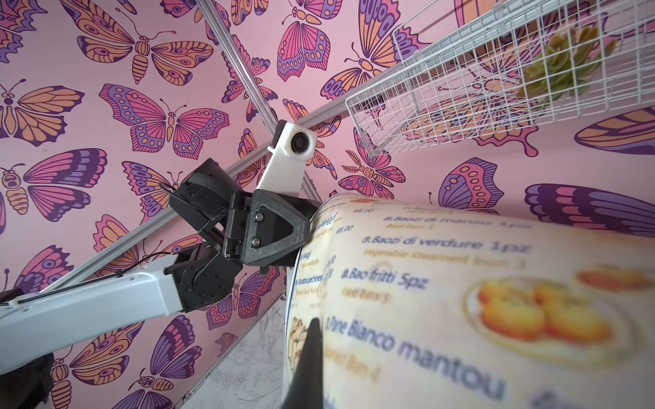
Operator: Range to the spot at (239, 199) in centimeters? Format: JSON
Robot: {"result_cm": 22.7}
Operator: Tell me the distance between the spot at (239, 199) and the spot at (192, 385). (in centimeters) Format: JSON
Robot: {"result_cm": 74.8}
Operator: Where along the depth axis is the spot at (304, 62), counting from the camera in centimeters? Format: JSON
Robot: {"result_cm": 56.4}
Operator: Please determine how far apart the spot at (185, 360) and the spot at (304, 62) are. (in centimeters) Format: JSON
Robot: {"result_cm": 83.7}
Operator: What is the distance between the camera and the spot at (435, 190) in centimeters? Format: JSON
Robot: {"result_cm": 50.8}
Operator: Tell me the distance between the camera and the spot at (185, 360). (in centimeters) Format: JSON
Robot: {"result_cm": 67.0}
